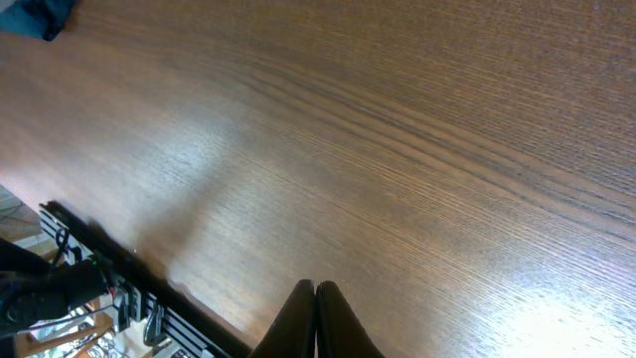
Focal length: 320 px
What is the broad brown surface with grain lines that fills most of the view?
It looks like a wooden tabletop.
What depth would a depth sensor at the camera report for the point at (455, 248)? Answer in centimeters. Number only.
25.6
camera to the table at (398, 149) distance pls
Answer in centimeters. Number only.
25.9
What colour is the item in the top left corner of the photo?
It is mostly dark blue or teal.
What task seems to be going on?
Unclear; nothing is being held or handled
